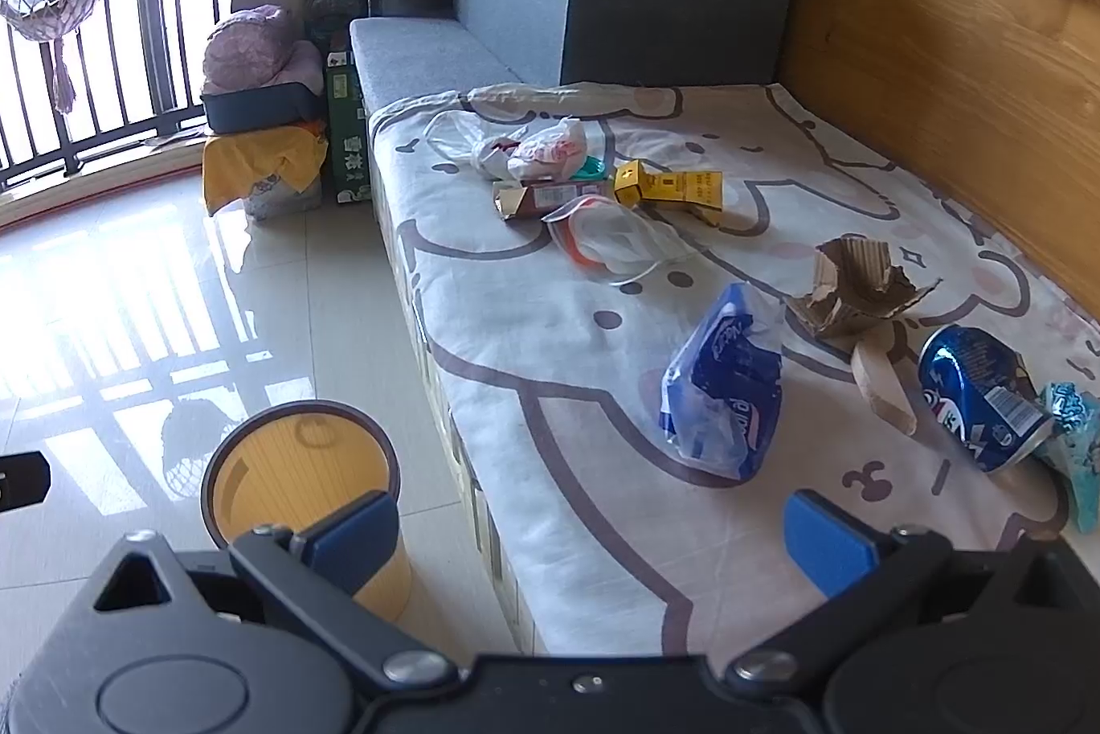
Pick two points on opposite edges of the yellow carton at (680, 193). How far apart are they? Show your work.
Real size ≈ 9.8 cm
Endpoints: (614, 185), (722, 199)
Apparent size = √((722 − 614)² + (199 − 185)²) = 109 px
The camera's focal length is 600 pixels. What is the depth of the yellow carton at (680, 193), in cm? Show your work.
Depth = focal length × real size ÷ apparent size = 600 × 9.8 ÷ 109 = 53.9 cm
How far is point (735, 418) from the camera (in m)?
0.301
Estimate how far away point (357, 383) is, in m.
1.075
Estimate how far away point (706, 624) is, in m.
0.255
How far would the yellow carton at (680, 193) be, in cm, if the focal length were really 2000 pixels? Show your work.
Depth = focal length × real size ÷ apparent size = 2000 × 9.8 ÷ 109 = 179.8 cm
